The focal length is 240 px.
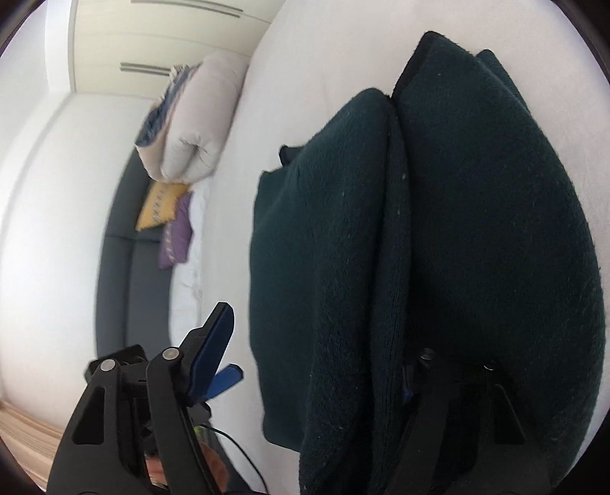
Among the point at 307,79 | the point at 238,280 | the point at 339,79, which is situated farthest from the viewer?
the point at 238,280

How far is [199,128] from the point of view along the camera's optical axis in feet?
2.67

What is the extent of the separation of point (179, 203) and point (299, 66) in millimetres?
1069

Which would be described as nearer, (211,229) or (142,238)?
(211,229)

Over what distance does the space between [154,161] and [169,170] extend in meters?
0.09

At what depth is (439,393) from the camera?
49mm

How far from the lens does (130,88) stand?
1562 mm

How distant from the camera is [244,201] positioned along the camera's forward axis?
45.9 centimetres

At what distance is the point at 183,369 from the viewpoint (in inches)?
2.62

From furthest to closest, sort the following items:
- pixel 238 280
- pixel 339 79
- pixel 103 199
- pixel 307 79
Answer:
pixel 103 199 > pixel 238 280 > pixel 307 79 > pixel 339 79

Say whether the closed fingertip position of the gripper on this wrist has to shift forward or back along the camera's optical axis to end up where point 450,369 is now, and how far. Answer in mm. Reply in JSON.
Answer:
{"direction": "back", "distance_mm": 70}

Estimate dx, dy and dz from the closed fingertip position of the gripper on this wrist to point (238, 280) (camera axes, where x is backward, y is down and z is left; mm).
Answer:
(-300, 28, 112)

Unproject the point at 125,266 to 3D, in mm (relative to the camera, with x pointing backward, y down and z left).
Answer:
(-1283, 136, 1163)

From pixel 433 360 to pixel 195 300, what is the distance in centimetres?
107.9

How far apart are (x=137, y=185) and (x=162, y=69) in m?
1.21

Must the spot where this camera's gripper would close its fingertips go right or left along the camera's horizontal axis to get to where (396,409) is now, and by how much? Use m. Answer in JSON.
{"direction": "right", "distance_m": 0.030}

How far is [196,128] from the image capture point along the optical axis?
80.7 centimetres

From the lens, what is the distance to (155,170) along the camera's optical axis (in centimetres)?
106.6

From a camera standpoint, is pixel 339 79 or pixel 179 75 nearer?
pixel 339 79

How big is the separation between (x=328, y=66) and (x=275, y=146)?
152 millimetres

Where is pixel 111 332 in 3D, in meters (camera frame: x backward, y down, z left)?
(-1.131, 0.579, 1.244)

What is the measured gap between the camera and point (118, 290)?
122.6 centimetres

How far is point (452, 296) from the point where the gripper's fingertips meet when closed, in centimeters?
8.0

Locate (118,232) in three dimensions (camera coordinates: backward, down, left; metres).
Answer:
(-1.302, -0.098, 1.251)

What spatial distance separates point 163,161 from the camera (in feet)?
3.13

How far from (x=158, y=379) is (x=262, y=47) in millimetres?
1005

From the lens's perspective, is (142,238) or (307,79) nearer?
(307,79)
